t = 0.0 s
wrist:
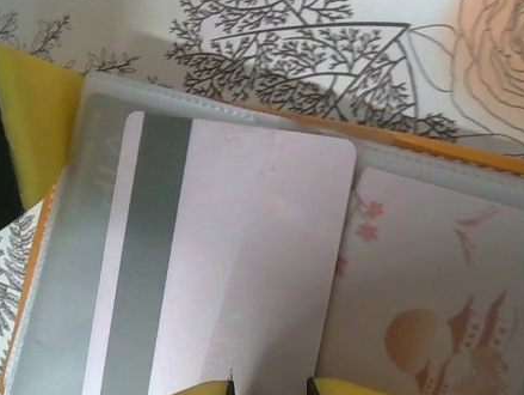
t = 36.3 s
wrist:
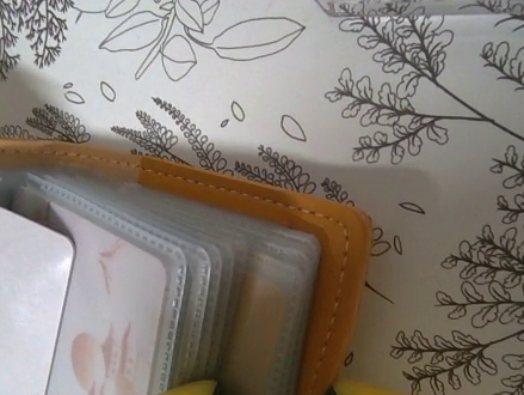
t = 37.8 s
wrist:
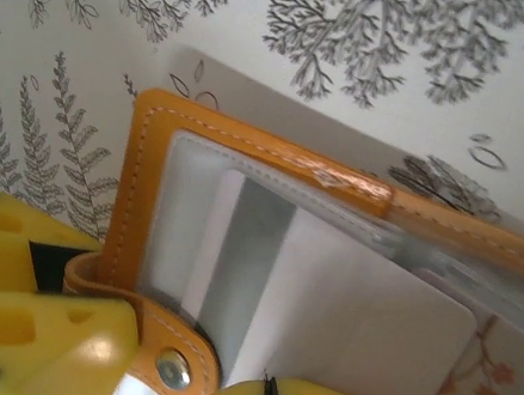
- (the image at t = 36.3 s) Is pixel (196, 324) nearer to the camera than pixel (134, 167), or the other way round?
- pixel (196, 324)
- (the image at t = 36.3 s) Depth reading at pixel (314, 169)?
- around 0.099 meters
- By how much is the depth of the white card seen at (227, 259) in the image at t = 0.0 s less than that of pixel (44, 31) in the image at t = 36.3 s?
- 0.021 meters
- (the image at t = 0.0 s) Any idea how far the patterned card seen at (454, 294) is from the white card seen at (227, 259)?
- around 0.045 meters
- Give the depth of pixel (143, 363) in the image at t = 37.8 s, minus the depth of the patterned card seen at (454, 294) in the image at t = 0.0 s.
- 0.023 meters
